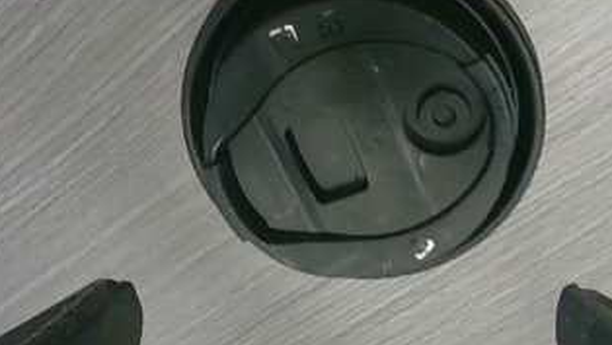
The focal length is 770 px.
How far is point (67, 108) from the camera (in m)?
0.29
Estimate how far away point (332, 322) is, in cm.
33.4
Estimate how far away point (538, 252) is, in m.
0.31
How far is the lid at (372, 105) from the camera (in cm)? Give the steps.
Physical size ≈ 8.4 cm
Opposite edges: (184, 105), (542, 105)
Size in the image = 542 − 184 = 358 px
Depth = focal length × physical size ÷ size in the image = 770 × 8.4 ÷ 358 = 18.1 cm
